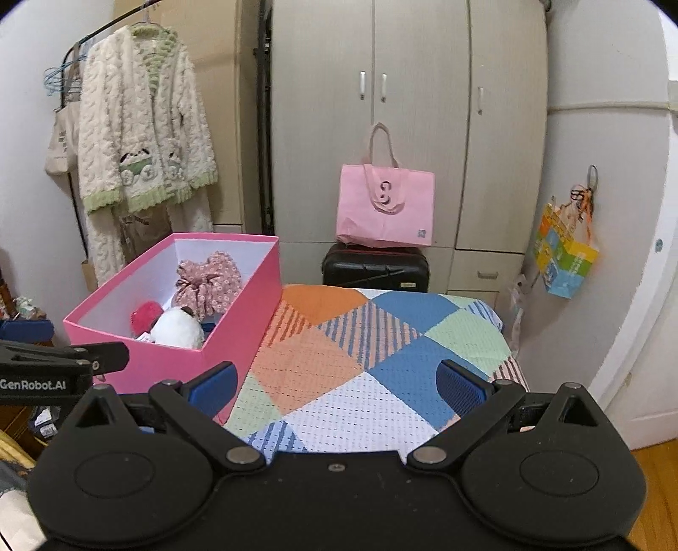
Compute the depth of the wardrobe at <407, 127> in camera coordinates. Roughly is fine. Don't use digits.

Thirty-eight inches

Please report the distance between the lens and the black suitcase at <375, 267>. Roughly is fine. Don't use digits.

Thirty-nine inches

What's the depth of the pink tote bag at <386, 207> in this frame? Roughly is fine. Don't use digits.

Thirty-nine inches

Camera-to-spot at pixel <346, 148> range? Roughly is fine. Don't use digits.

Forty inches

